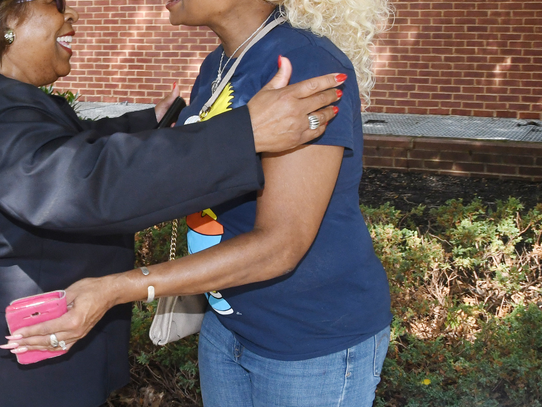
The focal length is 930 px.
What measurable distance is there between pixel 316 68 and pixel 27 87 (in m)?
0.62

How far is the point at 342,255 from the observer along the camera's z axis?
6.99 ft

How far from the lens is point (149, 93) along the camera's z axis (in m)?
11.8

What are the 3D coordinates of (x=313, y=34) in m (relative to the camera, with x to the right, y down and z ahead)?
(0.09, -0.37, 2.08)

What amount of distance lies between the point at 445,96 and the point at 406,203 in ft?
13.2

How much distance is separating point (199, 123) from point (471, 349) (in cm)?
240

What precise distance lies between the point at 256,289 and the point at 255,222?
7.8 inches

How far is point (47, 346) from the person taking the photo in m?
1.73

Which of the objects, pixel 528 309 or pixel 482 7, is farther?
pixel 482 7

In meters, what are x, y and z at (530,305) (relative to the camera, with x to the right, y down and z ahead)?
(1.12, 0.44, 4.31)

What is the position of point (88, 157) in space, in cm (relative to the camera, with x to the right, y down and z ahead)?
(-34, -8, 168)

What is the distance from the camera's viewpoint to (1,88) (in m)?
1.75

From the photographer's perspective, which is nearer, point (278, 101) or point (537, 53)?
point (278, 101)

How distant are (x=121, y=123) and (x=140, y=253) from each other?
98.3 inches

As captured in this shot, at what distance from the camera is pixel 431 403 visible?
3.61m

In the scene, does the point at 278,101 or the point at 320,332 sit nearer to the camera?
the point at 278,101

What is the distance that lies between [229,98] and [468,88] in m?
8.87

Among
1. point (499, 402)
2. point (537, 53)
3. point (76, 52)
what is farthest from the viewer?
point (76, 52)

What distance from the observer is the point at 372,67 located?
7.59ft

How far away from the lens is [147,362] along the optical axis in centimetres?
380

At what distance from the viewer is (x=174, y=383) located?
378cm

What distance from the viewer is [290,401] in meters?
2.17

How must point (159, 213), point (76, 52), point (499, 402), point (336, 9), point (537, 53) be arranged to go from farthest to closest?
1. point (76, 52)
2. point (537, 53)
3. point (499, 402)
4. point (336, 9)
5. point (159, 213)
